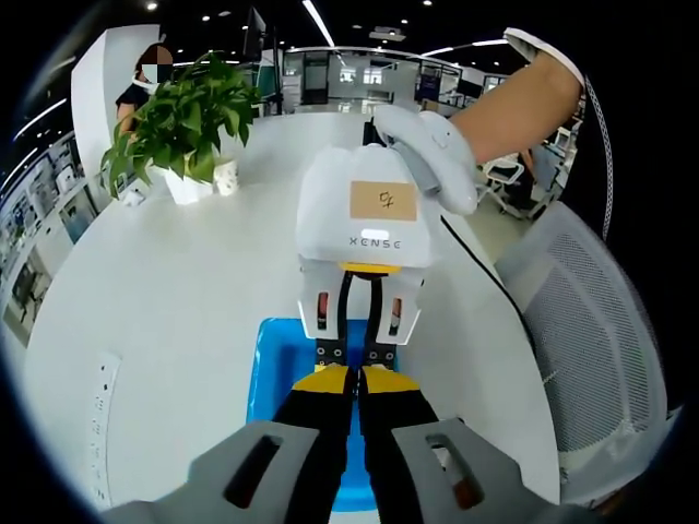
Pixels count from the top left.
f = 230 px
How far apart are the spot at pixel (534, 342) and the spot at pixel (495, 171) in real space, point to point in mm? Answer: 2038
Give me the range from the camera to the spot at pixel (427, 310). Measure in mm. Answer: 276
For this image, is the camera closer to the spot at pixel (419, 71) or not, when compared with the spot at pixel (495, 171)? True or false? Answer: False.
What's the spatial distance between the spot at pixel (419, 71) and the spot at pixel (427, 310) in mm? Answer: 6225
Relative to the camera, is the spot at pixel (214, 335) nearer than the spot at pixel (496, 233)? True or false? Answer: True.
